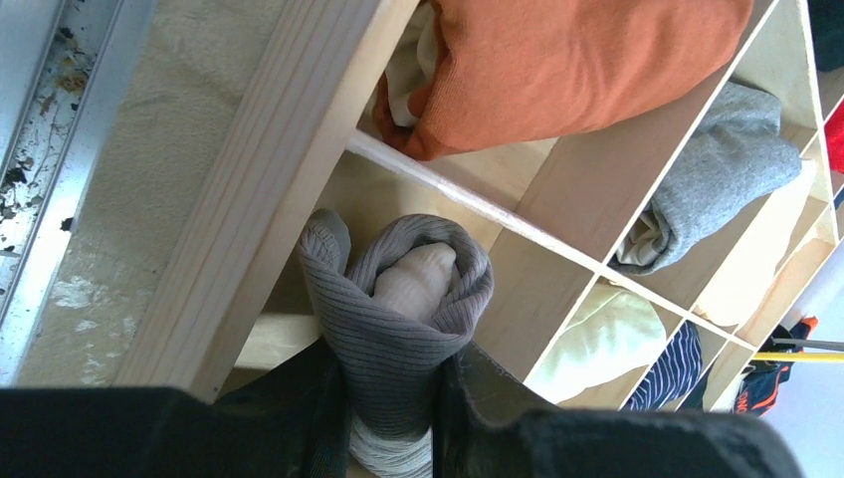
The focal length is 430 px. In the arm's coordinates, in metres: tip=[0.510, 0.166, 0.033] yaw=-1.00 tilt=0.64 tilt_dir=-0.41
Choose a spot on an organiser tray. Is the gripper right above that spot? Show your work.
Organiser tray: pixel (259, 190)
Going straight down, the gripper lands at: (384, 292)
Gap right in the picture: about -0.043 m
Gap up in the picture: about 0.062 m
Picture right, in the arm's axes = (cos(yaw), sin(yaw)) = (cos(-1.00), sin(-1.00)) = (0.540, -0.841)
Picture up, in the arm's axes = (-sin(yaw), cos(yaw)) = (0.841, 0.540)
Move = gap right * picture right + gap up * picture up = -0.043 * (0.540, -0.841) + 0.062 * (0.841, 0.540) = (0.029, 0.070) m
Goal = tip + move = (0.510, 0.166) + (0.029, 0.070) = (0.539, 0.236) m
Distance to move = sqrt(0.029^2 + 0.070^2) = 0.076 m
Lined up (within 0.02 m)? 0.076 >= 0.02, so no
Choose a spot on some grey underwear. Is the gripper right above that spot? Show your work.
Grey underwear: pixel (393, 310)
Going straight down, the gripper lands at: (384, 292)
Gap right in the picture: about -0.023 m (measured in the arm's xy plane; from this camera angle, the point appears right of the landing spot)
Gap up in the picture: about 0.035 m (measured in the arm's xy plane; from this camera angle, the point appears below the landing spot)
Picture right, in the arm's axes = (cos(yaw), sin(yaw)) = (cos(-1.00), sin(-1.00)) = (0.540, -0.841)
Picture up, in the arm's axes = (-sin(yaw), cos(yaw)) = (0.841, 0.540)
Move = gap right * picture right + gap up * picture up = -0.023 * (0.540, -0.841) + 0.035 * (0.841, 0.540) = (0.017, 0.038) m
Goal = tip + move = (0.510, 0.166) + (0.017, 0.038) = (0.527, 0.204) m
Distance to move = sqrt(0.017^2 + 0.038^2) = 0.042 m
Lined up (within 0.02 m)? 0.042 >= 0.02, so no
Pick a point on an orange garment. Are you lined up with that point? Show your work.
Orange garment: pixel (577, 60)
Going straight down, the gripper lands at: (384, 292)
Gap right in the picture: about 0.036 m
Gap up in the picture: about 0.082 m
Picture right, in the arm's axes = (cos(yaw), sin(yaw)) = (cos(-1.00), sin(-1.00)) = (0.540, -0.841)
Picture up, in the arm's axes = (-sin(yaw), cos(yaw)) = (0.841, 0.540)
Move = gap right * picture right + gap up * picture up = 0.036 * (0.540, -0.841) + 0.082 * (0.841, 0.540) = (0.088, 0.014) m
Goal = tip + move = (0.510, 0.166) + (0.088, 0.014) = (0.598, 0.180) m
Distance to move = sqrt(0.088^2 + 0.014^2) = 0.089 m
Lined up (within 0.02 m)? 0.089 >= 0.02, so no
